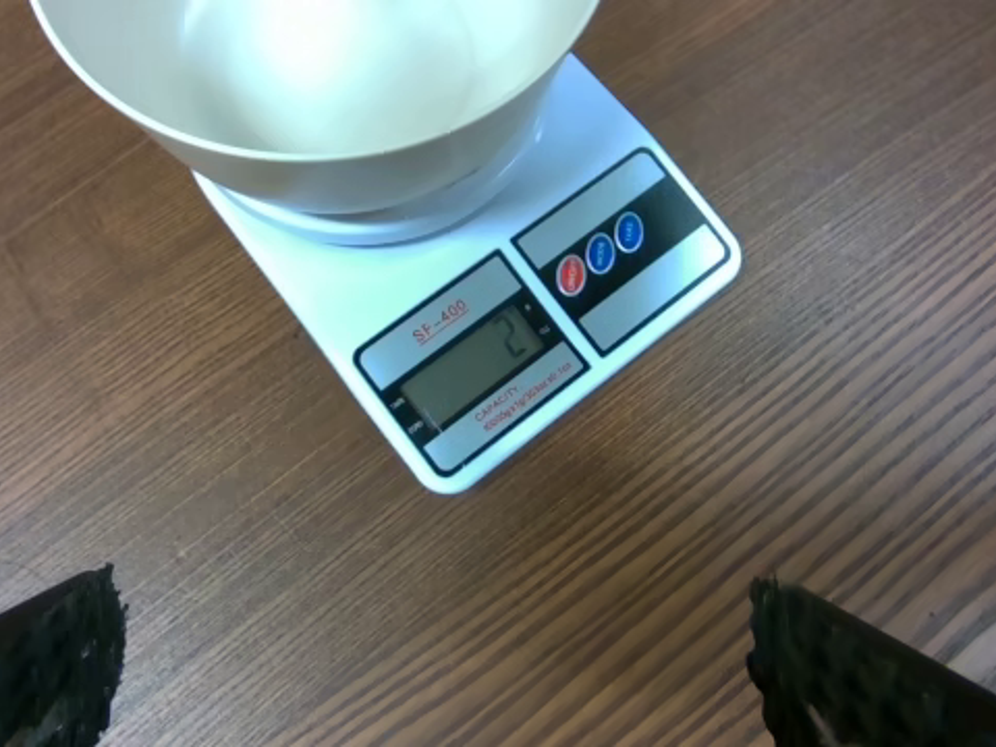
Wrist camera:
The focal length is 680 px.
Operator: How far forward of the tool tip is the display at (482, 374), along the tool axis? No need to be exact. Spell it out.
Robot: One hundred forty-seven millimetres.
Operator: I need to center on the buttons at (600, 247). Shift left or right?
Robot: Right.
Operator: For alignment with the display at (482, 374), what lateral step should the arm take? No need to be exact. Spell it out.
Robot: Right: twelve millimetres.
